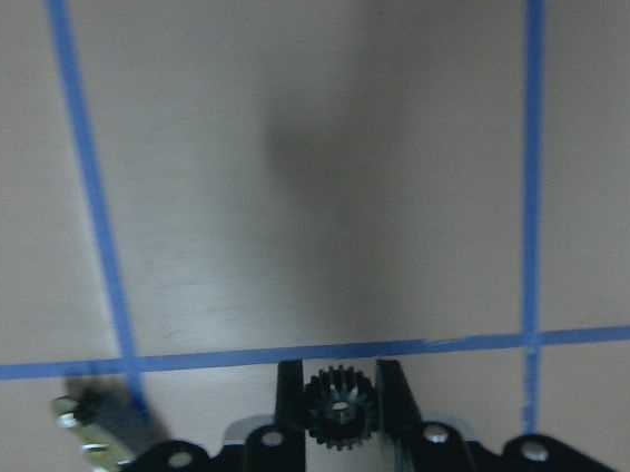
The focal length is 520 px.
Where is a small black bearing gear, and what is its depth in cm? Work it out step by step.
Position in the image: (330, 387)
Endpoints: (338, 369), (346, 446)
Apparent size = sqrt((346 - 338)^2 + (446 - 369)^2) = 77 px
Physical size: about 2.1 cm
Distance = focal length * physical size / apparent size = 520 * 2.1 / 77 = 14.2 cm
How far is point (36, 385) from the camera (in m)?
0.307
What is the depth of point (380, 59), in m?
0.270
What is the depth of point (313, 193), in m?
0.286
